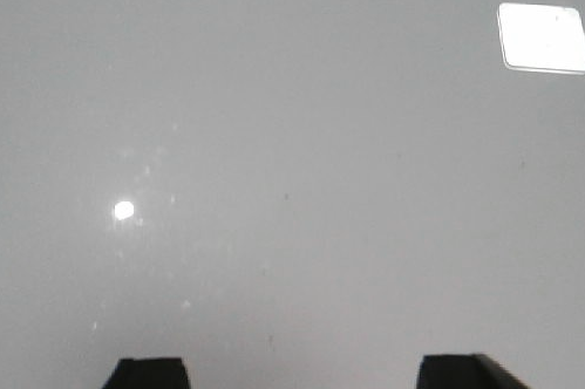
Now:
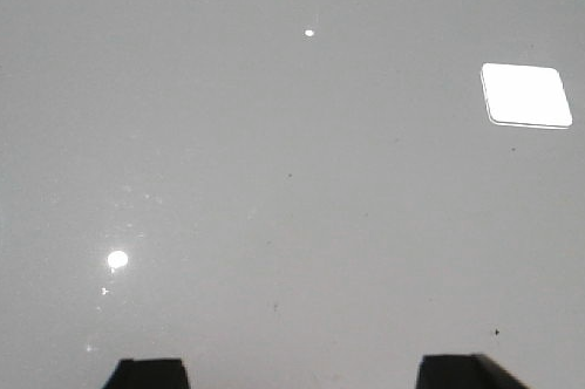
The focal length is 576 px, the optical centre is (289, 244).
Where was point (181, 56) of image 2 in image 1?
[172, 58]
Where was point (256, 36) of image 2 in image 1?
[252, 32]
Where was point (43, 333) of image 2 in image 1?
[34, 375]
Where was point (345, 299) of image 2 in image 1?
[342, 335]
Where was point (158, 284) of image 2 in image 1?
[150, 320]
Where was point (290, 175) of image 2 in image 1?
[287, 195]
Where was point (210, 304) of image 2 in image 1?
[203, 341]
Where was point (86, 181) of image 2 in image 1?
[74, 204]
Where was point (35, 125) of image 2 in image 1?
[20, 141]
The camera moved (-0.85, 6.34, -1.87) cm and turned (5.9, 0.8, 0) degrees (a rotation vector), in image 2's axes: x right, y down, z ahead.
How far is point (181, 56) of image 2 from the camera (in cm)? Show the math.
In image 1: (172, 58)
Lens distortion: small
With the camera's turn undone = (172, 58) rotated by (-5.9, -0.8, 0) degrees = (167, 121)
Disparity in y = 121 - 56 = 65 px
Pixels from centre = 121 - 244 = -123 px
Depth = (focal length * move down - pixels from centre * move ahead) / disparity = (576 * 6.34 - (-123) * (-1.87)) / 65 = (3651.84 - 230.01) / 65 = 3421.83 / 65 = 52.6 cm
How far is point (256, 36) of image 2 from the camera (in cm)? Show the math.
In image 1: (252, 32)
Lens distortion: small
With the camera's turn undone = (252, 32) rotated by (-5.9, -0.8, 0) degrees = (245, 97)
Disparity in y = 97 - 36 = 61 px
Pixels from centre = 97 - 244 = -147 px
Depth = (focal length * move down - pixels from centre * move ahead) / disparity = (576 * 6.34 - (-147) * (-1.87)) / 61 = (3651.84 - 274.89) / 61 = 3376.95 / 61 = 55.4 cm
